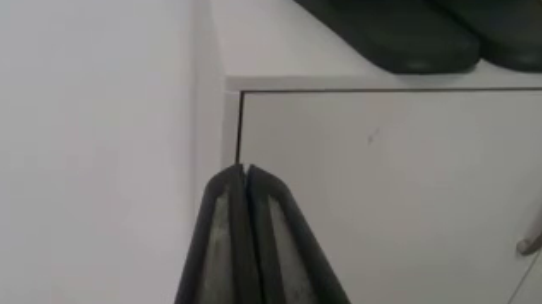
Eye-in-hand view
**Question:** Guess how far the surface at <125, 50> is from the lens.
A) 167 millimetres B) 304 millimetres C) 554 millimetres
**Answer:** C

**Question:** Tell me the distance from the viewpoint to the cabinet at <407, 253>.
A) 126 millimetres B) 71 millimetres C) 226 millimetres D) 405 millimetres
**Answer:** D

**Question:** Quick check: how far is the surface at <158, 98> from the cabinet at <407, 253>?
A) 1087 millimetres B) 311 millimetres C) 2031 millimetres D) 582 millimetres
**Answer:** B

**Question:** If you measured from the camera, would the surface at <358, 265> or the surface at <94, 228> be closer?
A) the surface at <358, 265> B) the surface at <94, 228>
**Answer:** A

**Question:** Distance from camera: which is greater, the surface at <431, 200> or the surface at <158, 98>?
A) the surface at <431, 200> B) the surface at <158, 98>
**Answer:** B

**Question:** How far away from the viewer does the surface at <375, 207> sit?
A) 369 millimetres B) 199 millimetres
**Answer:** A

**Question:** How far back from the lens is the surface at <12, 250>?
A) 667 millimetres B) 425 millimetres
**Answer:** A

**Question:** How long would a straight line from the surface at <431, 200> to the surface at <12, 250> be?
A) 1682 millimetres B) 528 millimetres C) 942 millimetres D) 3000 millimetres
**Answer:** B

